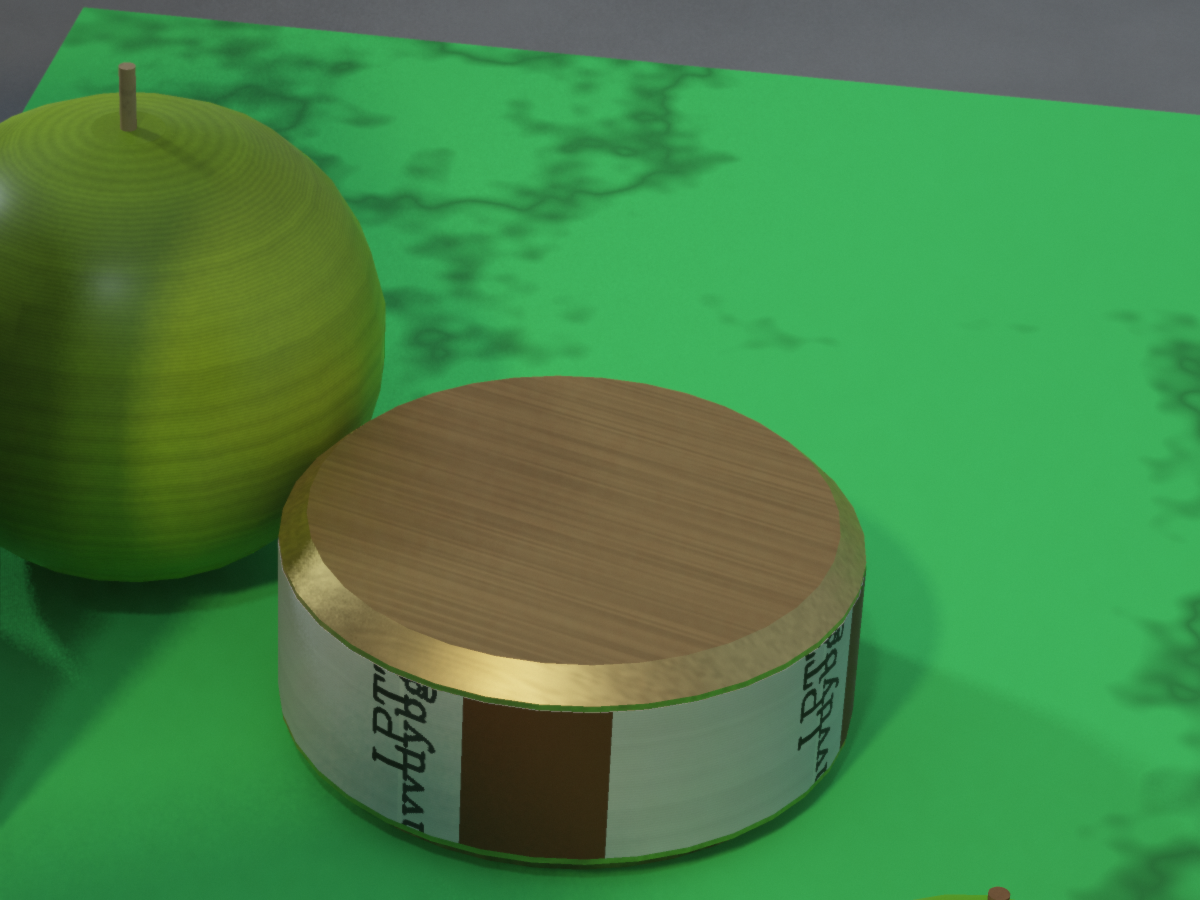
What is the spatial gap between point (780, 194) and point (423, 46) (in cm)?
8.9

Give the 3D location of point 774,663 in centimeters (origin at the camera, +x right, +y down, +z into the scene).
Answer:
(2.4, 2.9, 52.8)

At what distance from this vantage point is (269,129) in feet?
1.920

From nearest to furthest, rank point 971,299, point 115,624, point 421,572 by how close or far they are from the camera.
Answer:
point 421,572
point 115,624
point 971,299

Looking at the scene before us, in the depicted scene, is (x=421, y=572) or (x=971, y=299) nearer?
(x=421, y=572)

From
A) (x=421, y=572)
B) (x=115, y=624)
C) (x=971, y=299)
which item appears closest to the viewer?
(x=421, y=572)

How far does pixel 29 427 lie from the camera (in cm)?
55.4

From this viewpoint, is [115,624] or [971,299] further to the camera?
[971,299]

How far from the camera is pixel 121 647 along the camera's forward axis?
1.901 feet

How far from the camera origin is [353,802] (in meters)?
0.542

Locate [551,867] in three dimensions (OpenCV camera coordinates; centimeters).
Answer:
(-0.7, 5.9, 53.7)

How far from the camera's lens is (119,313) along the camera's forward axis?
1.804 feet

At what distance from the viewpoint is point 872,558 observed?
609mm

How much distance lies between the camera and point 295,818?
21.47 inches

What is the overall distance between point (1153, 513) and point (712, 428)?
0.296 ft

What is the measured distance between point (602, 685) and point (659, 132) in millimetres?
233

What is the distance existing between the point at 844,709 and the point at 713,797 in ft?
0.099

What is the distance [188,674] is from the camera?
574mm

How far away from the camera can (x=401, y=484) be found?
557 mm

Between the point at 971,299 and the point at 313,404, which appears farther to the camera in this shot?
the point at 971,299

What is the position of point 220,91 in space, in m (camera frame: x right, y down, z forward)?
(-0.073, -0.069, 0.740)

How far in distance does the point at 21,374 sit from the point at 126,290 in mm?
20

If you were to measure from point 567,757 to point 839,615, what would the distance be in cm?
4.5
